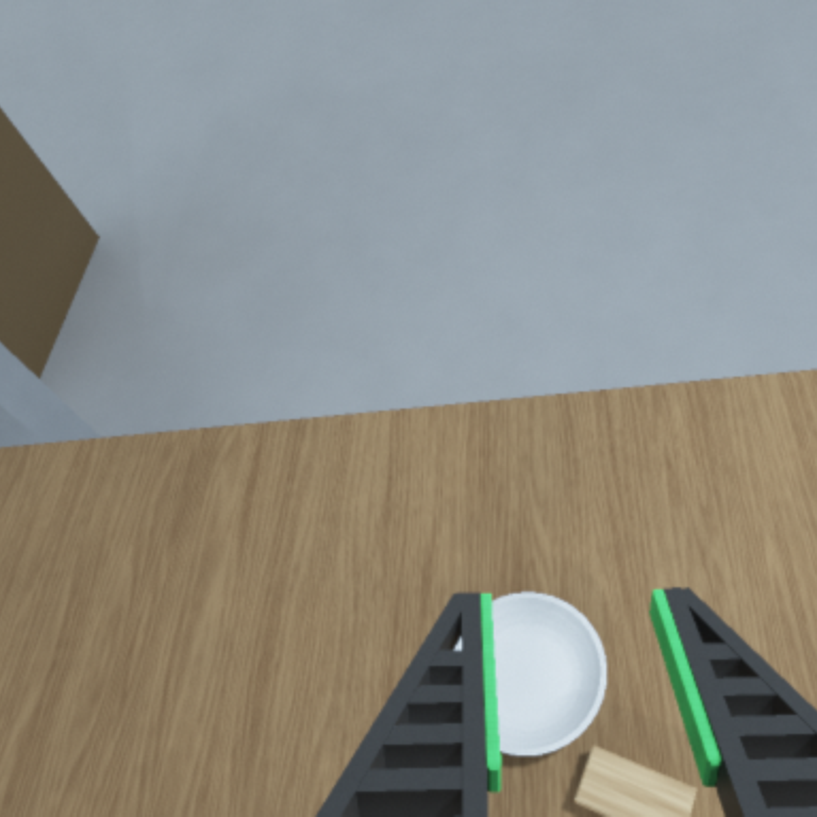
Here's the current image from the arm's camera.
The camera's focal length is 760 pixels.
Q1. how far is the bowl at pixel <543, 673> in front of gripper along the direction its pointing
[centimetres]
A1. 20.0

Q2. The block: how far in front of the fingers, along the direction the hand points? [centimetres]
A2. 13.9

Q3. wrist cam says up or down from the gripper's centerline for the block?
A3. down

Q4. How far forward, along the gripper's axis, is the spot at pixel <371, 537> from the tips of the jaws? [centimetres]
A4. 29.5

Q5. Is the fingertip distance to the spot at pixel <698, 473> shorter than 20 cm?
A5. No

